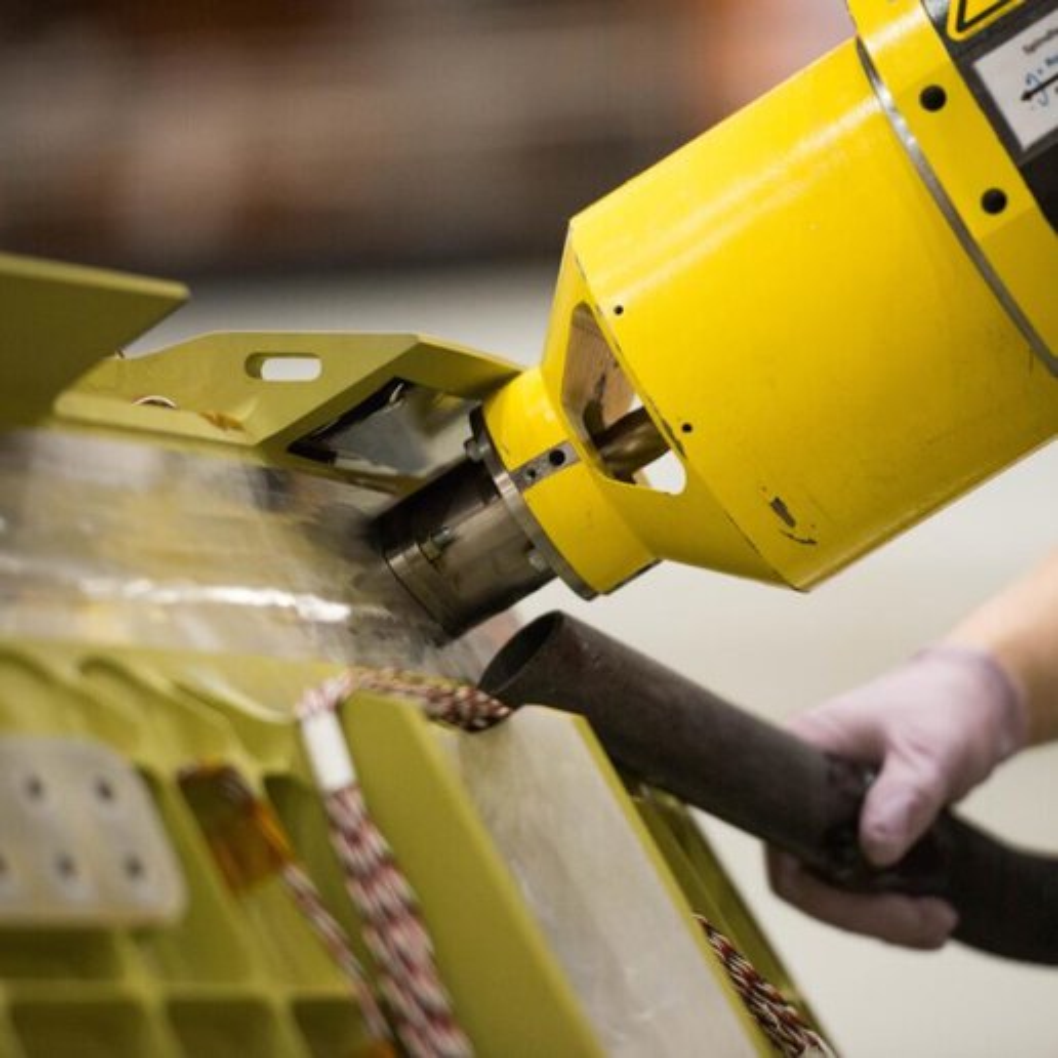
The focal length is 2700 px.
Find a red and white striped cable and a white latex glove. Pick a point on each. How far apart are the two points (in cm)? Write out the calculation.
Red and white striped cable: pixel (765, 1001), depth ≈ 96.2 cm
White latex glove: pixel (913, 778), depth ≈ 114.5 cm
Gap across the image ≈ 10.0 cm
Depth gap = 114.5 - 96.2 = 18.3 cm
Distance = sqrt(gap across the image^2 + depth gap^2) = sqrt(10.0^2 + 18.3^2) = 20.9 cm
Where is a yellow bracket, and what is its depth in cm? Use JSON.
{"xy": [261, 390], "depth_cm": 102.6}
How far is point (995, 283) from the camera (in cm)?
93.5
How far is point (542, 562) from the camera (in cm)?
103.1
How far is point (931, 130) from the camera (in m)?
0.93
